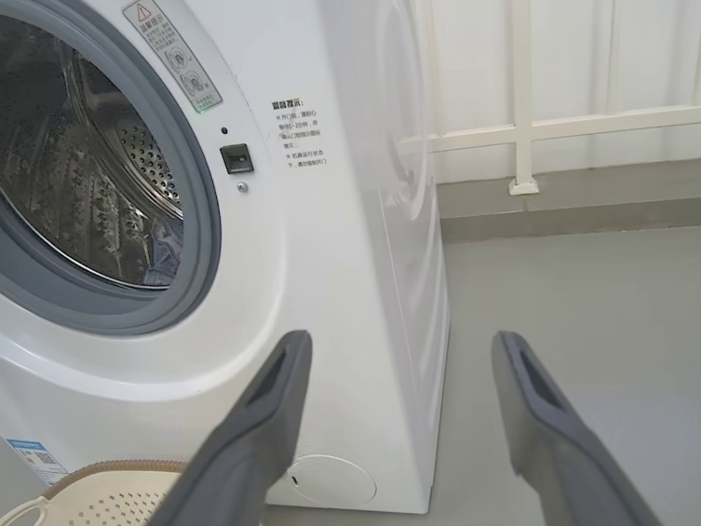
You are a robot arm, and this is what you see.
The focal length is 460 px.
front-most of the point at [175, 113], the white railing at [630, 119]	The point at [175, 113]
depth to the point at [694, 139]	959 millimeters
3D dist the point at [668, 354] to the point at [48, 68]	941 millimeters
